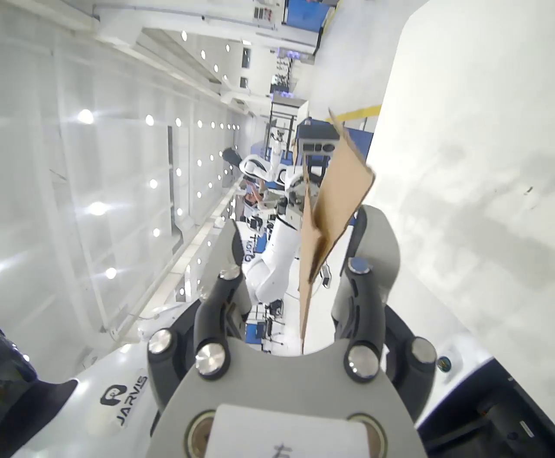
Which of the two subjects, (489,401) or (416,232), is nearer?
(416,232)

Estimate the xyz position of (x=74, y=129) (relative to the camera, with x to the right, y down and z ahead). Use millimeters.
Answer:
(-3425, -1425, 3001)

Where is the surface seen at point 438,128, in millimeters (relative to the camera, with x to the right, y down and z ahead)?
(305, -180, 410)

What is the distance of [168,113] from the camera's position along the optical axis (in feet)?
17.001

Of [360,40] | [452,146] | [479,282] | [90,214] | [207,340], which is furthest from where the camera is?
[90,214]

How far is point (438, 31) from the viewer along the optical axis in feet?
1.408

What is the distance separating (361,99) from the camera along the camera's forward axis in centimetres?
239.3

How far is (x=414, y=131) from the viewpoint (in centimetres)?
47.7

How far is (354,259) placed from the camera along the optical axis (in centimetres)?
8.7

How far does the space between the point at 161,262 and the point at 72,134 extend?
3.380m

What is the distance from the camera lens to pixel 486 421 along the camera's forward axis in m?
0.526

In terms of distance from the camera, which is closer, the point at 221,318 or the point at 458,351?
the point at 221,318

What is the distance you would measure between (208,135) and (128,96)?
9.654ft

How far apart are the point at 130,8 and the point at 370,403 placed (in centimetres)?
538.7

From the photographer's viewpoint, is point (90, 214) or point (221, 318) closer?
point (221, 318)

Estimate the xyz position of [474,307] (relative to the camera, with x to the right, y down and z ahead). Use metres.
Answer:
(0.275, 0.132, 0.292)

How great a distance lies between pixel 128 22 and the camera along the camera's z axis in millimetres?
3112

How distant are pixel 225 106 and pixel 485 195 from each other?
8304 millimetres

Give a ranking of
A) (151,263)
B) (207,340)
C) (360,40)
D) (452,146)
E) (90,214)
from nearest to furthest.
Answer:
1. (207,340)
2. (452,146)
3. (360,40)
4. (90,214)
5. (151,263)

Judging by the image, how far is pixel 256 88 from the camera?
6648 mm

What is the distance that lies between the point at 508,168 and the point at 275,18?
200.37 inches

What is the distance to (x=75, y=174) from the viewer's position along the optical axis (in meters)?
3.077

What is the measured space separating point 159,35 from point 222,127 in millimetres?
3184
